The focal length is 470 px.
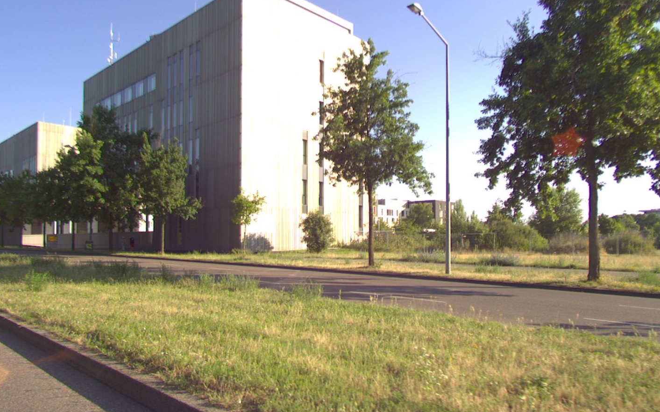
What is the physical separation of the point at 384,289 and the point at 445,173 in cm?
631

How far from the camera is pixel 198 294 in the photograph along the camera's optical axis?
392 inches

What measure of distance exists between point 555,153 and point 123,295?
46.0ft

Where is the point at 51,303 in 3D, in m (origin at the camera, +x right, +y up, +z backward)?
(-5.20, -1.79, -8.69)

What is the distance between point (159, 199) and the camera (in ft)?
113

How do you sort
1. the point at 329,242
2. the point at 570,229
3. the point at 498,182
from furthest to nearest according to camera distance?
1. the point at 570,229
2. the point at 329,242
3. the point at 498,182

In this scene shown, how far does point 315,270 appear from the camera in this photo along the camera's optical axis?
2288 centimetres

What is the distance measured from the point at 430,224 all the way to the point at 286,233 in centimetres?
2320

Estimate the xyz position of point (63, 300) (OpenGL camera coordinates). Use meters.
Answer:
(-5.27, -1.82, -9.19)

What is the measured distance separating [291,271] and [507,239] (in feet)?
99.5

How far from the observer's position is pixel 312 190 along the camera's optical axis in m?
47.2

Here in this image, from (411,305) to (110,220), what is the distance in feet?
129

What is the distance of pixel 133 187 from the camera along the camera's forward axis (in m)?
41.6

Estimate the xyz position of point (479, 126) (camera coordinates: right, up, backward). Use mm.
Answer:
(5965, 3065, -18611)

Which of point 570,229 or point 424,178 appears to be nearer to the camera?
point 424,178

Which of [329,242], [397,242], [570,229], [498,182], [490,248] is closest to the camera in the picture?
[498,182]

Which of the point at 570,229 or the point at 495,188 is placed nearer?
the point at 495,188

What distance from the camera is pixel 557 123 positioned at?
15.6 metres

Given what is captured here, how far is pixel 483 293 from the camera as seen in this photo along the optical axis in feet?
46.9

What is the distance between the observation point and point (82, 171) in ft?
131

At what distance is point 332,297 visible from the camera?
39.6 ft

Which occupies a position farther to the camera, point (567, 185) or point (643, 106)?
point (567, 185)

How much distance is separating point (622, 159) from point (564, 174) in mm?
3380
